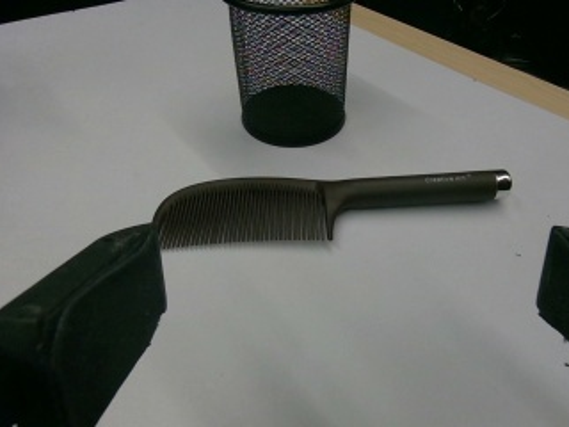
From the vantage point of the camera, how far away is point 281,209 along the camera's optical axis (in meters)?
0.233

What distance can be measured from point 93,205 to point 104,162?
44 millimetres

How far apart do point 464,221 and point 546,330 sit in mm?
75

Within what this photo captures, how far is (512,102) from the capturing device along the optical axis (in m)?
0.317

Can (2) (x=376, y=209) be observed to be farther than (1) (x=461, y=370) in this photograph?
Yes

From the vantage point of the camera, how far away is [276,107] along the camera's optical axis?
10.51 inches

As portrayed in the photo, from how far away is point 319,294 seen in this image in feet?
0.653

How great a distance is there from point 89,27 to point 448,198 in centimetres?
44.5

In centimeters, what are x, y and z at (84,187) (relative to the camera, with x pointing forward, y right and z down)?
(26.7, -13.1, -1.7)

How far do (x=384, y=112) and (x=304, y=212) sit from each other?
13.7cm

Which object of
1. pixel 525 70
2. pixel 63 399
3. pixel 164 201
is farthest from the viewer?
pixel 525 70

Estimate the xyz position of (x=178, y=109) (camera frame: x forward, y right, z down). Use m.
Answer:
(0.330, -0.087, -0.087)

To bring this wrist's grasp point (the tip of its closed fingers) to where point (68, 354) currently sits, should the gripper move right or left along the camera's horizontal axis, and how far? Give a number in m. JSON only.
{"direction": "left", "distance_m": 0.048}

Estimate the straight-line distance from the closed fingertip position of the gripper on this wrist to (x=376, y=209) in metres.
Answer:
0.133

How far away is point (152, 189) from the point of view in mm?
263

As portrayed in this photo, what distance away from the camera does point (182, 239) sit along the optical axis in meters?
0.228

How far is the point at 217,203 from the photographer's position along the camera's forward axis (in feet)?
0.785

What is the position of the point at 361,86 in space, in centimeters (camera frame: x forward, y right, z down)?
(34.6, 7.1, -11.5)

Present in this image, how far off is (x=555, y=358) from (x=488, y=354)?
0.102 feet

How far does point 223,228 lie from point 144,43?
0.294 metres

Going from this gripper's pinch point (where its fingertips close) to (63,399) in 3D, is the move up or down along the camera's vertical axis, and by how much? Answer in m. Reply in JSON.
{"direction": "down", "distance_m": 0.019}

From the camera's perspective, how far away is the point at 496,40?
5.619 ft

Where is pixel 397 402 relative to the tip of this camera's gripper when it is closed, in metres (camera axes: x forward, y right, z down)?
(0.049, 0.029, 0.074)

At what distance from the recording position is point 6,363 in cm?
5.3

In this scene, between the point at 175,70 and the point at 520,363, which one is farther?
the point at 175,70

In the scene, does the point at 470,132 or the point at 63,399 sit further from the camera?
the point at 470,132

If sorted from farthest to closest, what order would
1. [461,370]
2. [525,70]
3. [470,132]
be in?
[525,70] → [470,132] → [461,370]
